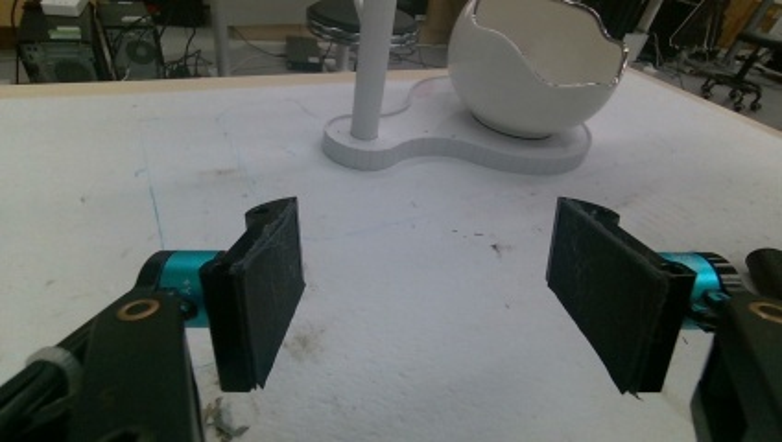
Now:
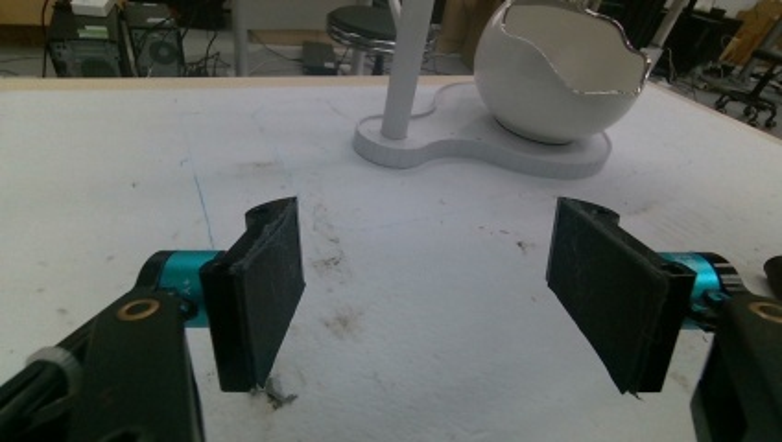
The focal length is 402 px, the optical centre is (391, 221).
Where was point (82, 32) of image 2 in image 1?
[53, 33]
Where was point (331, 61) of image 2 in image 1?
[315, 56]
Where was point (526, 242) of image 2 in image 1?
[502, 244]
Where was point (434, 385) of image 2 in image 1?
[398, 407]
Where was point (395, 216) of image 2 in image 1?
[364, 222]
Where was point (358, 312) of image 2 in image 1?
[320, 329]
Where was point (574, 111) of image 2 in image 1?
[550, 105]
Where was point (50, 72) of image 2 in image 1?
[23, 76]
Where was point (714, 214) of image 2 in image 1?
[696, 206]
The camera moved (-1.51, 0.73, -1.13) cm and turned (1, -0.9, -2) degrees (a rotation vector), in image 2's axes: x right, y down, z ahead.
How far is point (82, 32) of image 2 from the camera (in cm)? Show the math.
Match in image 1: (53, 33)
Lens distortion: small
Without the rotation = (53, 33) rotated by (-1, 0.9, 2) degrees = (73, 33)
Shift in x = 73 - 82 = -9 px, too small to triangulate
Depth by eye ~ 114.8 cm
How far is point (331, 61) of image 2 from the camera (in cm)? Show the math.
Match in image 1: (315, 56)
Lens distortion: small
Without the rotation = (315, 56) rotated by (-1, 0.9, 2) degrees = (328, 62)
Shift in x = 328 - 331 = -3 px, too small to triangulate
Depth by eye ~ 217.0 cm
